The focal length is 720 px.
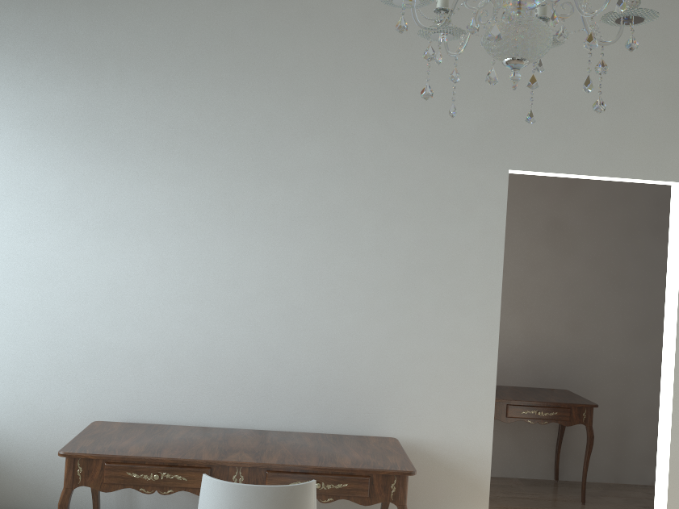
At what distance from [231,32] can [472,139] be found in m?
1.31

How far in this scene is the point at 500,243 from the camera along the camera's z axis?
11.8ft

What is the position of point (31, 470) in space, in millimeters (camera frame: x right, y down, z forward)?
(-1478, 1039, 3428)

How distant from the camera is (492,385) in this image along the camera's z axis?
11.8 feet

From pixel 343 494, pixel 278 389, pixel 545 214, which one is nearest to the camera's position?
pixel 343 494

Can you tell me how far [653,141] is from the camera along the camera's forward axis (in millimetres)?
3652

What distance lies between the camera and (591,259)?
209 inches

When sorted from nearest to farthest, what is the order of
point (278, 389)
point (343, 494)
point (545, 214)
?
1. point (343, 494)
2. point (278, 389)
3. point (545, 214)

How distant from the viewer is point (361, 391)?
354cm

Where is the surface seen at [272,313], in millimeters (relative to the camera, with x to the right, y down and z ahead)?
(-329, 289, 3512)

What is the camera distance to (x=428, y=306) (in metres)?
3.57

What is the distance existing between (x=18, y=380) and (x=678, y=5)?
12.4 feet

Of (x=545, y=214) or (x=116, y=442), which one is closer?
(x=116, y=442)

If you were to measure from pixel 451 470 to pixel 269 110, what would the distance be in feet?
6.55

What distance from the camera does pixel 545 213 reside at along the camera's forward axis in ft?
17.3

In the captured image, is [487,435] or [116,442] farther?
[487,435]

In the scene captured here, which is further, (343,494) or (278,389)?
(278,389)

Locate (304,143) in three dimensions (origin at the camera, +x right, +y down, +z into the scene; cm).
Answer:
(-17, -55, 352)

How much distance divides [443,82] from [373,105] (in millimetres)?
372

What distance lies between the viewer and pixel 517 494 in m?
4.87

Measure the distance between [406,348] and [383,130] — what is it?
3.58ft

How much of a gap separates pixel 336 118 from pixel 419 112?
0.42 metres

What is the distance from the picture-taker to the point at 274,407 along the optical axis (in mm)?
3512
